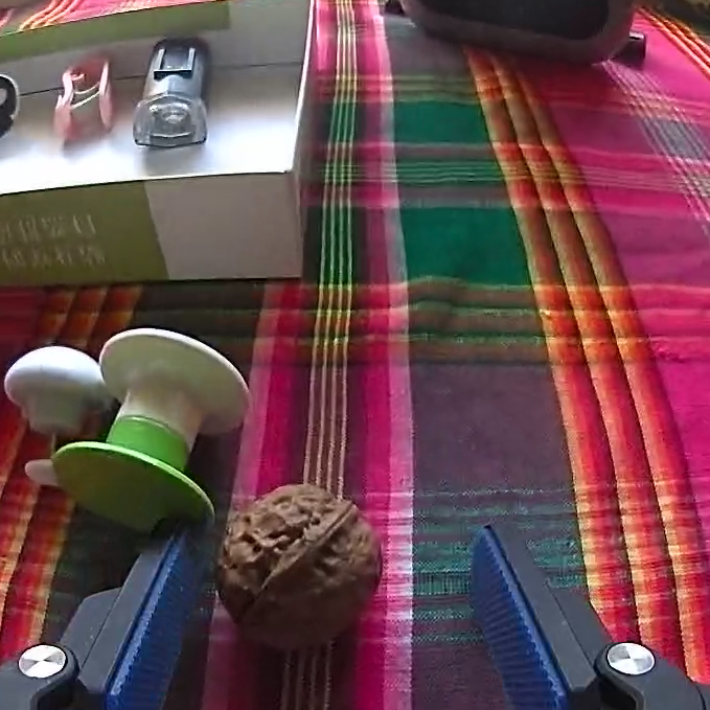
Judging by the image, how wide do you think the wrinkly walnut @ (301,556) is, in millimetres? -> approx. 29 mm
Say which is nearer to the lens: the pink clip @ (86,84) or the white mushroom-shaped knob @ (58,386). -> the white mushroom-shaped knob
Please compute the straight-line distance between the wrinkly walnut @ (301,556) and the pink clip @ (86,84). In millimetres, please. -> approx. 235 mm
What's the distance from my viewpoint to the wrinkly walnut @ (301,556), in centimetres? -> approx. 10.5 cm
